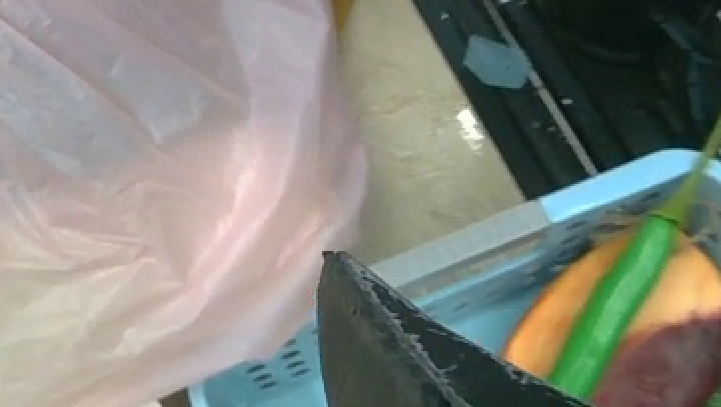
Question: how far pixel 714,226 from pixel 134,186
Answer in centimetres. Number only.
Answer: 21.9

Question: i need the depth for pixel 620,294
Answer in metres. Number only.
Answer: 0.329

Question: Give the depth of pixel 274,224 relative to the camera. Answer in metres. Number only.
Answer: 0.283

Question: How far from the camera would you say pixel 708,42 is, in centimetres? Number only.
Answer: 41.5

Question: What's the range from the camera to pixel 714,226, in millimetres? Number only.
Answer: 349

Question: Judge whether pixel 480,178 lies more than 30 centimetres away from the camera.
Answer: Yes.

